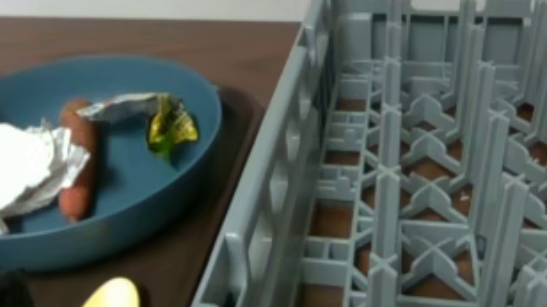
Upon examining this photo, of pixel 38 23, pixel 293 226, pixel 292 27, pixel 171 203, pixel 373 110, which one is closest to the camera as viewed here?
pixel 293 226

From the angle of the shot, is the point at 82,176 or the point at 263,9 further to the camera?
the point at 263,9

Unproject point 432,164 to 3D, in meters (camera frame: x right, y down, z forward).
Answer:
(0.107, 0.007, 0.385)

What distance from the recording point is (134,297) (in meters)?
0.303

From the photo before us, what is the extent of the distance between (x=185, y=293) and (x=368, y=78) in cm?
24.0

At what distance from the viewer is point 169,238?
1.147 ft

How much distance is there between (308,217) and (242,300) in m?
0.122

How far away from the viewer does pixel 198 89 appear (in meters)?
0.420

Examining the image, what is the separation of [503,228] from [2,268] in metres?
0.254

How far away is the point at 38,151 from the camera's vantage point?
14.04 inches

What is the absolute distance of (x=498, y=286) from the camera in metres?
0.271

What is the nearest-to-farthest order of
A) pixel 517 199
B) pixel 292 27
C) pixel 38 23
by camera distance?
pixel 517 199, pixel 292 27, pixel 38 23

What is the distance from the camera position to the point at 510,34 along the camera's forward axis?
464 mm

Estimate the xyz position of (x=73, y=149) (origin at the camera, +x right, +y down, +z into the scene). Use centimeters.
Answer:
(-12.1, -0.3, 35.8)

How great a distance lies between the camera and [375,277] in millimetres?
210

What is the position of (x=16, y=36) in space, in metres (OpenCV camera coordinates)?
(-0.276, -0.127, 0.627)

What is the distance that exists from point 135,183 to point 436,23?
0.902 feet

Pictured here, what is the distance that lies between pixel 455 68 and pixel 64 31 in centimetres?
42.4

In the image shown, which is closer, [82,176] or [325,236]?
[325,236]

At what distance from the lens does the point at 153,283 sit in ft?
1.058

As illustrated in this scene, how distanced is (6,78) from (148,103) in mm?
119

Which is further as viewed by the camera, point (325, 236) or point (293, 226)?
point (325, 236)

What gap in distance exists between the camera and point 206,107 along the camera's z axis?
41.0 cm
